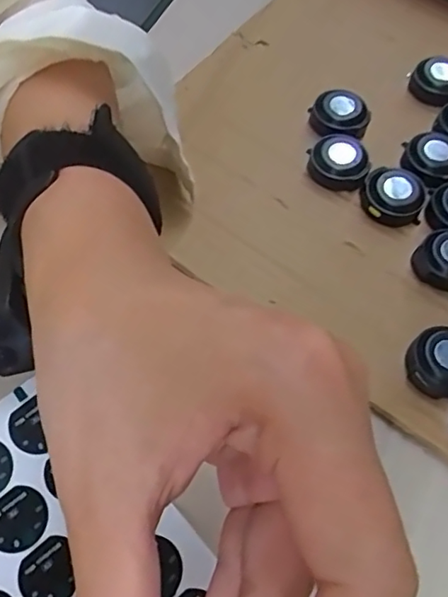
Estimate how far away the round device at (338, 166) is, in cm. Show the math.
Edge pixels: (306, 164), (370, 164)
Actual size ≈ 3.3 cm
Size in the image = 370 − 306 = 64 px
Focal length ≈ 560 px
Distance = focal length × actual size ÷ size in the image = 560 × 3.3 ÷ 64 = 28.9 cm
